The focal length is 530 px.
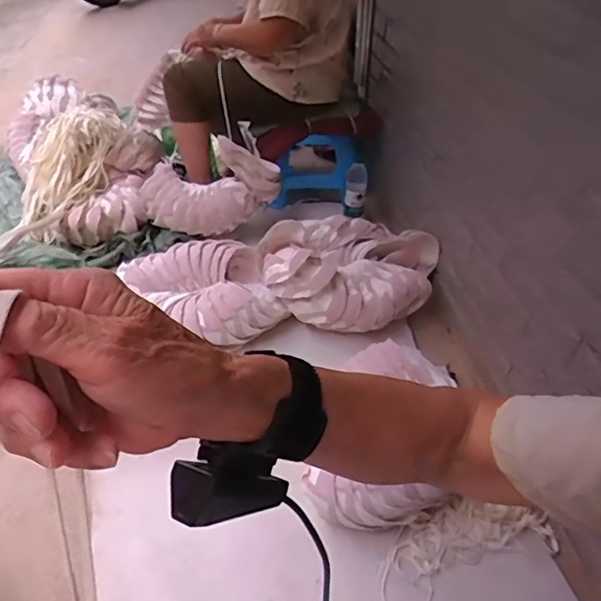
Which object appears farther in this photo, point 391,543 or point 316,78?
point 316,78

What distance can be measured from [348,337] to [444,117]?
0.626 m

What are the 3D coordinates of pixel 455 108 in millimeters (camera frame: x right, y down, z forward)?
(384, -477, 1303)

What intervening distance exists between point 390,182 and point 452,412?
1269mm

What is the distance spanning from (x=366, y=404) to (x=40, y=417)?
0.594ft

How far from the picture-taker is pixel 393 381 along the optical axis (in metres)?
0.352

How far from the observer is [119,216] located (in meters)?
1.588

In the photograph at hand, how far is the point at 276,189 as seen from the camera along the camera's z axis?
5.103 feet

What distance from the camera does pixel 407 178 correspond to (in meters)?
1.436

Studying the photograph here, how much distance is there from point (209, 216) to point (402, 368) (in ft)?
2.527

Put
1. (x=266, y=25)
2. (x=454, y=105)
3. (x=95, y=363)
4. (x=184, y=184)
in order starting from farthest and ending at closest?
(x=184, y=184) > (x=266, y=25) > (x=454, y=105) > (x=95, y=363)

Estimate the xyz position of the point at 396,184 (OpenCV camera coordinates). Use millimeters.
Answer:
(279, -334, 1521)

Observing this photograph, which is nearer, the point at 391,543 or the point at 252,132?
the point at 391,543

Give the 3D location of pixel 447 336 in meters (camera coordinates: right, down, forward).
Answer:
(0.391, 0.097, 1.397)

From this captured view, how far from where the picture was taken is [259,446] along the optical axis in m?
0.276

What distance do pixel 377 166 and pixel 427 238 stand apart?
1.750ft

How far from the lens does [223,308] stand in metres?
1.225

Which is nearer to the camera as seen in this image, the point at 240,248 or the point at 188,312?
the point at 188,312

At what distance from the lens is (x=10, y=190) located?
198.1cm

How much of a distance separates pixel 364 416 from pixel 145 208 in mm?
1416

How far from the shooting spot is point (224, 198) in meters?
1.531

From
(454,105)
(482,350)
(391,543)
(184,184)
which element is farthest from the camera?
(184,184)

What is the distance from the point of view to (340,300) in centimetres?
123.7
